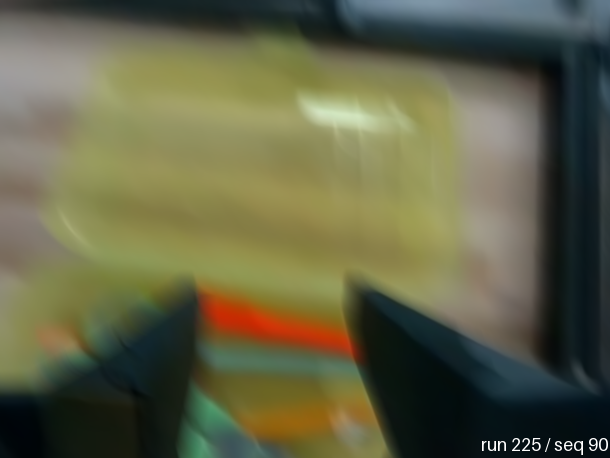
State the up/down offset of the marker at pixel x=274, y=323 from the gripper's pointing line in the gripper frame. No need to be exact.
75 millimeters down
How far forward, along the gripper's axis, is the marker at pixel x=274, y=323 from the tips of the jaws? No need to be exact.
around 102 millimeters
